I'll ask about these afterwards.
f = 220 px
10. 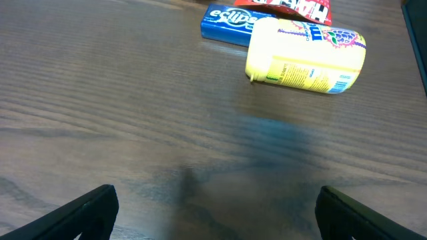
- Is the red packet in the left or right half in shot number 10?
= right
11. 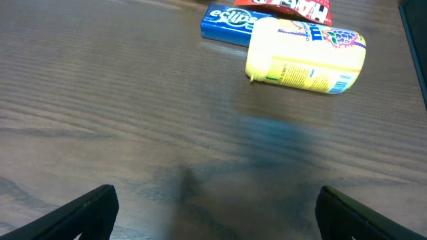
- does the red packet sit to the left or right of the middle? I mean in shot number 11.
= right
